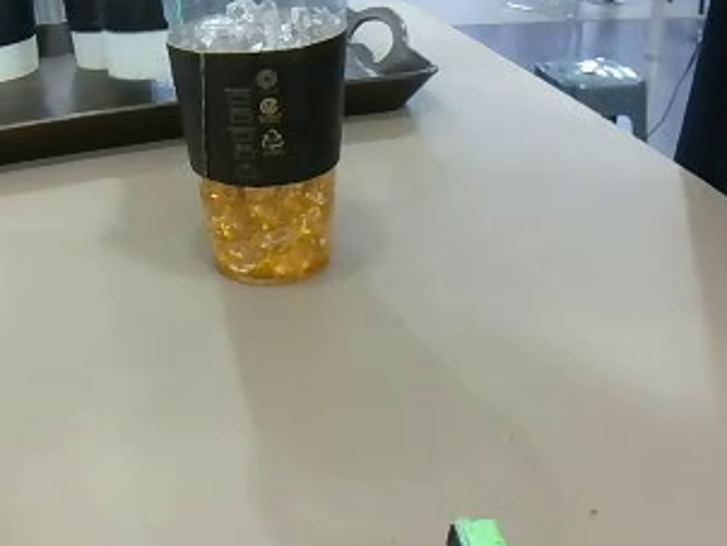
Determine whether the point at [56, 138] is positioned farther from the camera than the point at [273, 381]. Yes
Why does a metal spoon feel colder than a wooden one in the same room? Metal conducts heat away from your hand faster than wood does, so it feels colder even at the same temperature.
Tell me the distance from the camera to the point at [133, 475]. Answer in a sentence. Along the camera's viewing axis, the point at [133, 475] is 27.9 centimetres out.
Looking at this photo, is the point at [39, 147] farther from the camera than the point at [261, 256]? Yes
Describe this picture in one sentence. A clear cup of ice and amber liquid with a black sleeve stands on a pale table, with a dark tray behind it and a bright green gripper tip at the bottom edge.
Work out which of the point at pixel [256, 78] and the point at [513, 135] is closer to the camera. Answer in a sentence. Between the point at [513, 135] and the point at pixel [256, 78], the nearer to the camera turns out to be the point at pixel [256, 78].
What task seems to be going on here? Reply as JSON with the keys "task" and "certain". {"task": "possibly handling or serving an iced drink", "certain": false}
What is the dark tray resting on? The dark tray is resting on the pale table.
